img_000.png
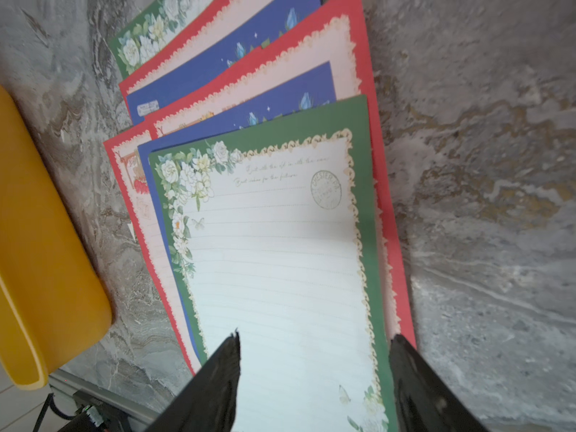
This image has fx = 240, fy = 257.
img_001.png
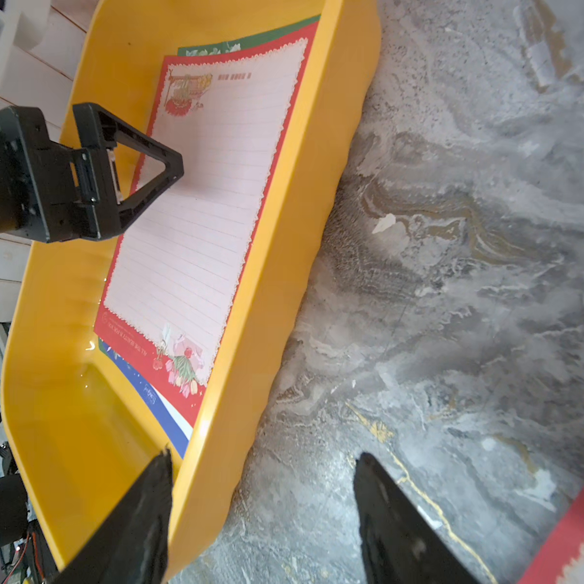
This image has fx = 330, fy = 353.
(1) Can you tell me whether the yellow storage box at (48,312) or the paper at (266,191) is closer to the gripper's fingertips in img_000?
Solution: the paper
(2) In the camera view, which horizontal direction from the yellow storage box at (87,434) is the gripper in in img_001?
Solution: right
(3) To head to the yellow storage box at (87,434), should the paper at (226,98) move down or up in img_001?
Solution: down
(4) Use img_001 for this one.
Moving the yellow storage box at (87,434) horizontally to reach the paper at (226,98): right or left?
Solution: right
